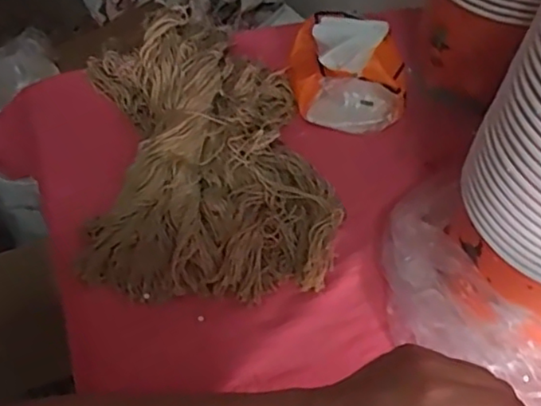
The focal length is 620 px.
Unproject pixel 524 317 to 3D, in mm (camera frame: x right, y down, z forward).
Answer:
(189, 86, 468)

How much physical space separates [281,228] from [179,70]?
0.20 meters

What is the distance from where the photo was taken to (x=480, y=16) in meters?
0.64

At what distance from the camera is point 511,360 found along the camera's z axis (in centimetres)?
47.9

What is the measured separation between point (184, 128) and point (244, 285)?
16.4cm

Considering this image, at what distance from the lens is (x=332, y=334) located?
1.757ft

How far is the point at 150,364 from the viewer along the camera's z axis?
512mm

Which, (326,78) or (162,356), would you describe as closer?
(162,356)

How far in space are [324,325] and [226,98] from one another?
0.27 meters

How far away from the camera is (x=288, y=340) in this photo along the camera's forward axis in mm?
530

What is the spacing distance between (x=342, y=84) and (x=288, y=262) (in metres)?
0.22

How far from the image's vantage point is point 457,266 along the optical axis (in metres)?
0.48

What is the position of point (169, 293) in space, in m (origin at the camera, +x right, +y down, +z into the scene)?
(-0.089, 0.079, 0.542)

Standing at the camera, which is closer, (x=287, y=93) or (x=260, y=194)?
(x=260, y=194)

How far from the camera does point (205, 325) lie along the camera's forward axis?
52.9 centimetres

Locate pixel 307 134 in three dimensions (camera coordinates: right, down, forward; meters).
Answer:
(0.041, -0.076, 0.690)

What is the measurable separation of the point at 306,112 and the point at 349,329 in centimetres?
26.5

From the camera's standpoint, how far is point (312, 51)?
0.73m

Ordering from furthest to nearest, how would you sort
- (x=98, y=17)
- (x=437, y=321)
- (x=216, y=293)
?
1. (x=98, y=17)
2. (x=216, y=293)
3. (x=437, y=321)

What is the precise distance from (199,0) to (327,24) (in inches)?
23.68

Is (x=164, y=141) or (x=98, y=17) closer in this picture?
(x=164, y=141)

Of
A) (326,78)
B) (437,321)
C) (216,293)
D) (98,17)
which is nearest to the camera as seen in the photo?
(437,321)

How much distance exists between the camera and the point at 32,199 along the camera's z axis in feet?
3.38
